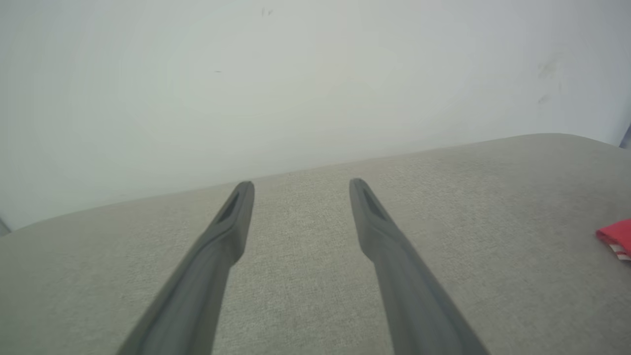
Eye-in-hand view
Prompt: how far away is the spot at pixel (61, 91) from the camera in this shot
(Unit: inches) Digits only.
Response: 16.8

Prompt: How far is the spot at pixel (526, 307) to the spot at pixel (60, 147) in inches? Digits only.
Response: 29.8

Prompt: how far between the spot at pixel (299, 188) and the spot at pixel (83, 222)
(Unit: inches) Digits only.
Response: 12.1

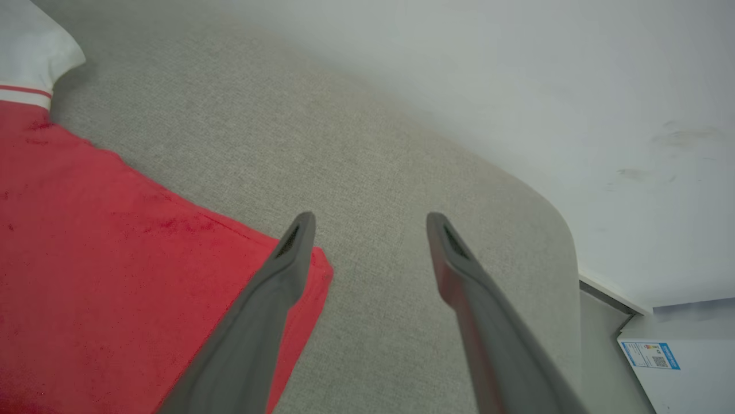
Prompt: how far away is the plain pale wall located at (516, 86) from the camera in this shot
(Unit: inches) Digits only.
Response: 17.1

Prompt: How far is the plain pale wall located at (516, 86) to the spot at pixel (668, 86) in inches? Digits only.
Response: 7.5

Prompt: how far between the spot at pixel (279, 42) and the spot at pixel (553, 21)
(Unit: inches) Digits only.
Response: 14.0

